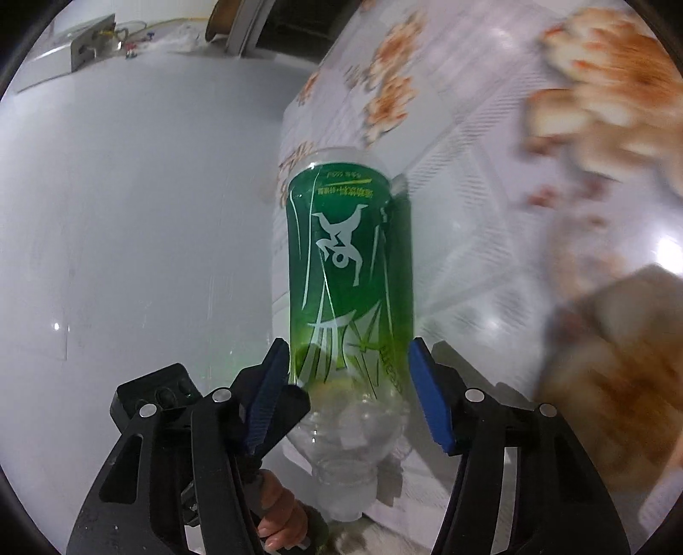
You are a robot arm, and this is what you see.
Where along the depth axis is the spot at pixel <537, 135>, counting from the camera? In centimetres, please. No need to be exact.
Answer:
10 cm
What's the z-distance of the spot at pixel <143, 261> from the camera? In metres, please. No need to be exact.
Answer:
0.37 m
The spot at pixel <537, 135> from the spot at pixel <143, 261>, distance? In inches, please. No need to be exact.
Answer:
22 in
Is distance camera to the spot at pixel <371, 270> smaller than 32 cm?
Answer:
Yes
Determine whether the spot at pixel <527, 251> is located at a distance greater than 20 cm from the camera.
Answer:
No
